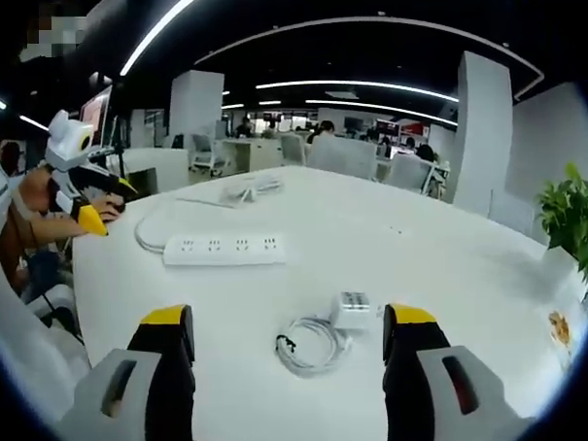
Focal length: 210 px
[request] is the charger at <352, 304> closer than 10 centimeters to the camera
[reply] No
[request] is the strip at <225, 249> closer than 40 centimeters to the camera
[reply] Yes
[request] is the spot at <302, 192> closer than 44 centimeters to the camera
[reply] No
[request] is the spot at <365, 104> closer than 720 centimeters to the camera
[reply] Yes
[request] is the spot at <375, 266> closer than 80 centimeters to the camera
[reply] Yes
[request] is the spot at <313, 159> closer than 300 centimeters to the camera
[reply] Yes
